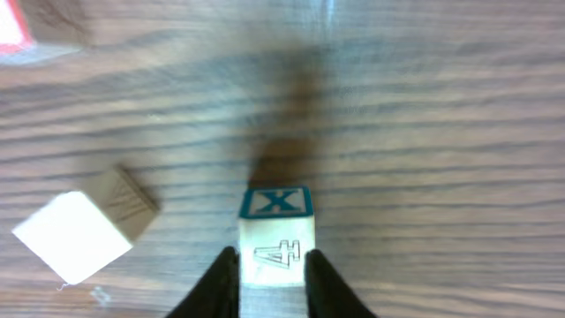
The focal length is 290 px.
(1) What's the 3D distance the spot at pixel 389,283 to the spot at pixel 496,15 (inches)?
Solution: about 5.2 in
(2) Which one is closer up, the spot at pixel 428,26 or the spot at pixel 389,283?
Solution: the spot at pixel 428,26
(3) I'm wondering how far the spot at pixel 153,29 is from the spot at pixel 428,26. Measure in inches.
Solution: about 4.4 in
